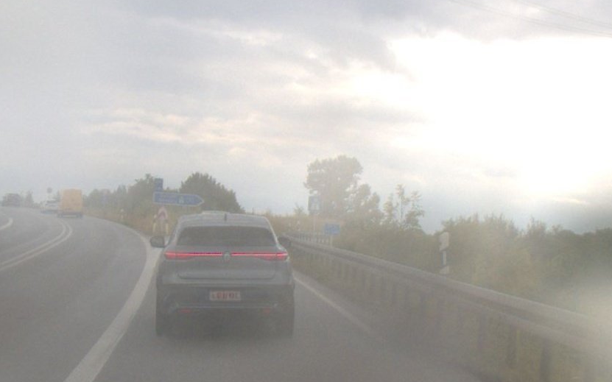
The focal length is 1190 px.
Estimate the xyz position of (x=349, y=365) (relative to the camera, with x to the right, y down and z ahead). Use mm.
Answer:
(434, 1680, 11969)

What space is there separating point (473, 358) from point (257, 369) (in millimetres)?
2481

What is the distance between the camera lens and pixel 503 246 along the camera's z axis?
31.2 m

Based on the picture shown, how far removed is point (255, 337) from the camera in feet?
45.4

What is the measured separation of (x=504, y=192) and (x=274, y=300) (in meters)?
4.19

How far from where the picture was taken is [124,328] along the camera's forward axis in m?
15.5

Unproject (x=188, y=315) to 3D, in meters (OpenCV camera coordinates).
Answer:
(-1.37, 1.38, 13.75)

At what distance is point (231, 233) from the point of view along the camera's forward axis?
13867 millimetres

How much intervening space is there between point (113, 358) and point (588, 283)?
21.2ft

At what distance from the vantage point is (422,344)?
1402 centimetres

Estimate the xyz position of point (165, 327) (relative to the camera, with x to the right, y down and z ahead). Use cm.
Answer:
(-164, 152, 1376)

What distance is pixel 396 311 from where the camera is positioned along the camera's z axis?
1906cm

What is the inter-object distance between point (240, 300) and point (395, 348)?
1874 mm

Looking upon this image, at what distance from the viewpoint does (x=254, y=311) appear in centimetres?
1385

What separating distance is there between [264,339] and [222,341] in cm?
50

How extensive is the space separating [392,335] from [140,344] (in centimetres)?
334

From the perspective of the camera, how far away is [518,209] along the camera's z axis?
16.4 meters

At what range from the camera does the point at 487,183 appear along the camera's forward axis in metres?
16.6
